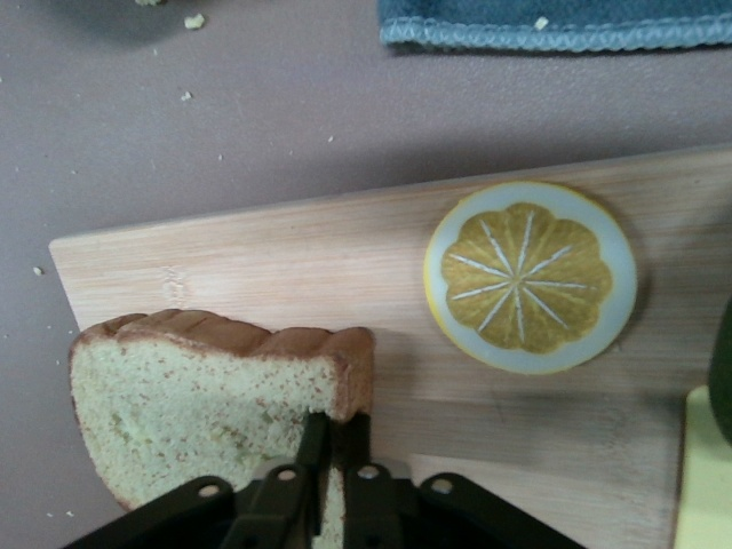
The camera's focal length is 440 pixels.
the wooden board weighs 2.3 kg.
Prompt: How far off is the surface at (x=397, y=135) from whoever took this picture, in centimetres?
Response: 14.3 cm, roughly.

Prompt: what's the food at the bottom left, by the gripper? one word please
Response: bread

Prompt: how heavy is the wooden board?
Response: the wooden board weighs 2.3 kg.

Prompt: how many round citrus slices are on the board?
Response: just one

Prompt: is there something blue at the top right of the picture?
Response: yes, there's a blue cloth-like thing up there.

Prompt: Depth of the bread at (x=206, y=400) from the viewer, in centimetres?
Response: Roughly 16.3 cm from the viewpoint.

